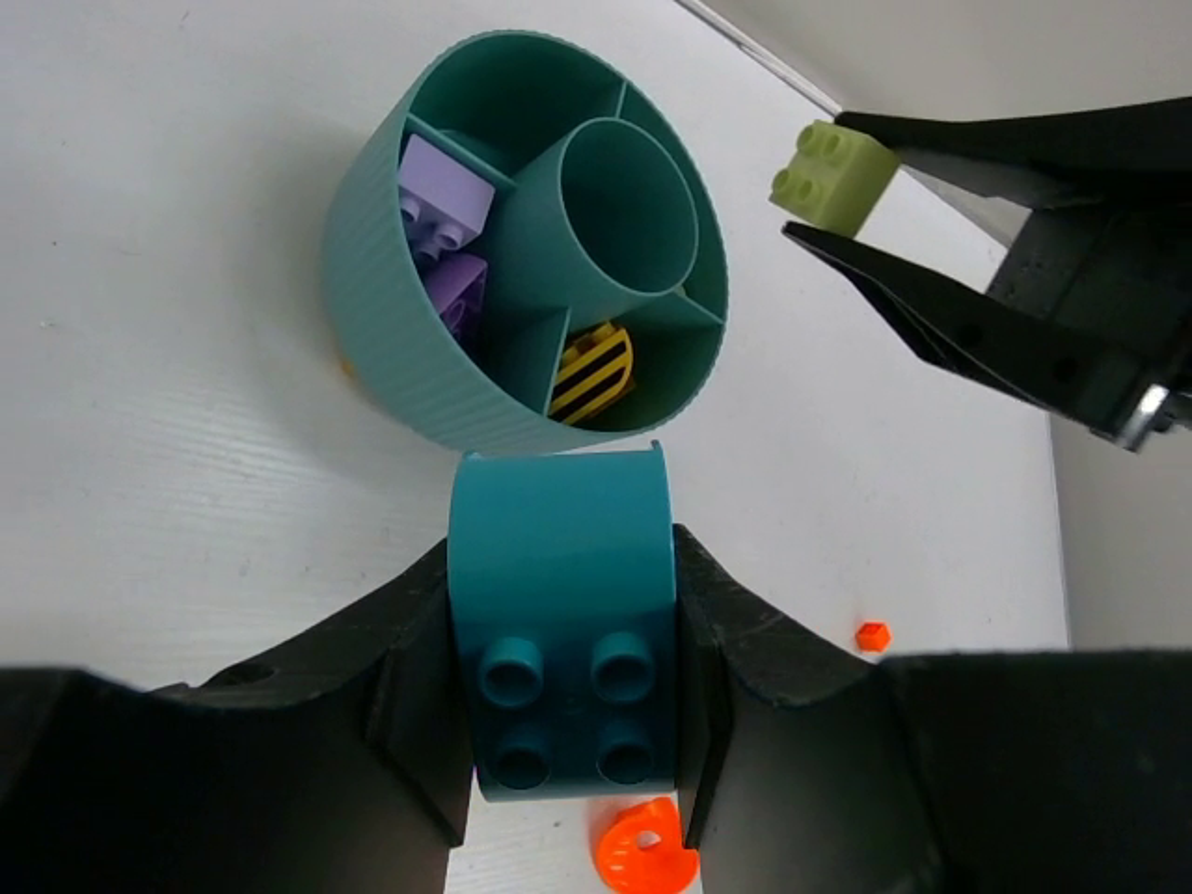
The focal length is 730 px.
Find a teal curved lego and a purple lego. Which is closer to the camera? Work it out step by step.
Teal curved lego: at (561, 541), depth ≈ 10.4 cm
Purple lego: at (444, 196), depth ≈ 23.0 cm
Compare the depths: 10.4 < 23.0
Answer: teal curved lego
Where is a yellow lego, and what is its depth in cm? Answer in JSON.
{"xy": [593, 380], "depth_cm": 27.2}
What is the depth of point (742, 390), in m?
0.454
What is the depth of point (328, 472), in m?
0.285
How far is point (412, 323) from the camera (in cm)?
22.8
